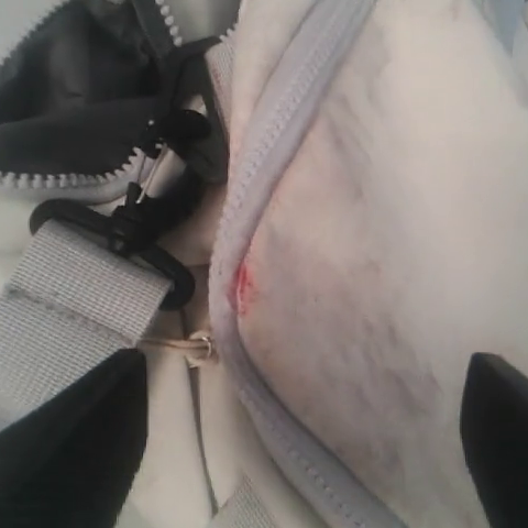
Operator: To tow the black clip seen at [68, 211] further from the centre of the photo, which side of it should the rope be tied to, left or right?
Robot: Left
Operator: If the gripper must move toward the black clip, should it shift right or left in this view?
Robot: Left
